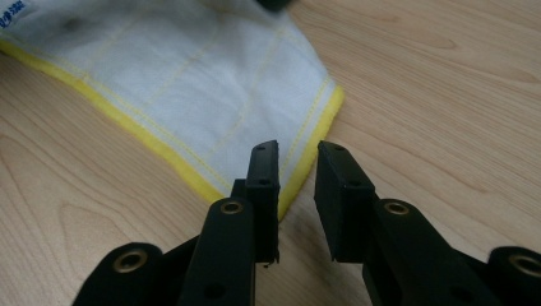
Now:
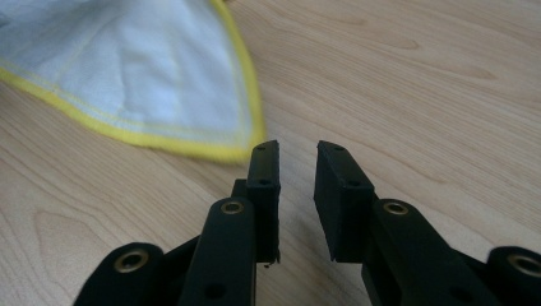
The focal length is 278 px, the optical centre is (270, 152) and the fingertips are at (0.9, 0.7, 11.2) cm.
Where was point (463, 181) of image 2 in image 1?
[507, 191]
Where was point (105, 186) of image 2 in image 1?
[130, 181]
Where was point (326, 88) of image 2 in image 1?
[358, 87]
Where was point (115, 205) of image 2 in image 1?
[141, 202]
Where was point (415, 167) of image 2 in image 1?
[454, 174]
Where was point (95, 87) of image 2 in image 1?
[125, 78]
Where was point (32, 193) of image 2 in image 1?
[57, 185]
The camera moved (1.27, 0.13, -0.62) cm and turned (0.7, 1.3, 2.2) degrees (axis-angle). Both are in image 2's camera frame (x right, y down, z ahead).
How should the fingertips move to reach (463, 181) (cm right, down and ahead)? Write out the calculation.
Match in image 1: (507, 191)
Lens distortion: small
With the camera's turn undone = (507, 191) rotated by (-0.7, -1.3, -2.2) degrees = (498, 185)
Shift in x = 498 − 463 = 35 px
Pixels from centre = 498 − 270 = 228 px
Depth = (focal length × move right − pixels from centre × move ahead) / shift = (278 × 1.27 − 228 × (-0.62)) / 35 = (353.06 − (-141.36)) / 35 = 494.42 / 35 = 14.1 cm
Right of the camera = (x − centre x) × depth / focal length = (463 − 270) × 14.1 / 278 = 9.8 cm
Down from the camera = (y − centre y) × depth / focal length = (181 − 152) × 14.1 / 278 = 1.5 cm
From the fingertips = (right, down, depth) − fingertips = (9.8, 1.5, 14.1) − (0.9, 0.7, 11.2) = (8.9, 0.8, 2.9) cm
Between the fingers? no
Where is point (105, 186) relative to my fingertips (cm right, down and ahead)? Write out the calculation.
Match in image 1: (130, 181)
Lens distortion: small
With the camera's turn undone = (130, 181) rotated by (-0.7, -1.3, -2.2) degrees = (123, 190)
Shift in x = 123 − 105 = 18 px
Pixels from centre = 123 − 270 = -147 px
Depth = (focal length × move right − pixels from centre × move ahead) / shift = (278 × 1.27 − (-147) × (-0.62)) / 18 = (353.06 − 91.14) / 18 = 261.92 / 18 = 14.6 cm
Right of the camera = (x − centre x) × depth / focal length = (105 − 270) × 14.6 / 278 = -8.7 cm
Down from the camera = (y − centre y) × depth / focal length = (186 − 152) × 14.6 / 278 = 1.8 cm
From the fingertips = (right, down, depth) − fingertips = (-8.7, 1.8, 14.6) − (0.9, 0.7, 11.2) = (-9.6, 1.1, 3.4) cm
Between the fingers? no
